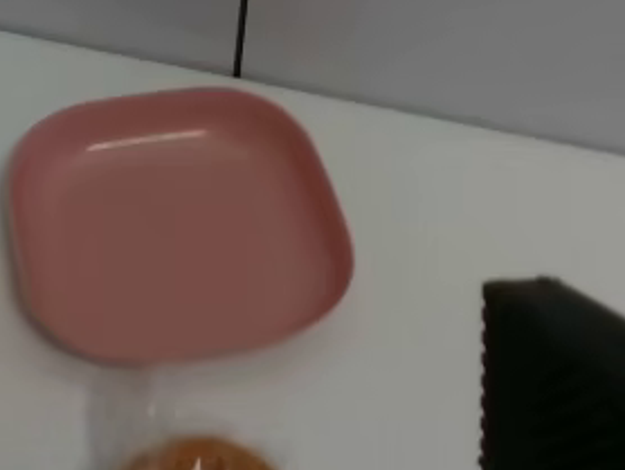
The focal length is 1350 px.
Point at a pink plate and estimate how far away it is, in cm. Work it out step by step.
Location: (178, 226)
Opposite edges: (14, 248), (336, 202)
Apparent span = √((336 - 14)² + (248 - 202)²) = 325 px
Physical span ≈ 13.1 cm
Depth = focal length · physical span / apparent span = 1350 · 13.1 / 325 = 54.4 cm
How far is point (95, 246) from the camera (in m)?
0.54
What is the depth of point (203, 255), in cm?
53.6
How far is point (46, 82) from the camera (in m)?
0.61
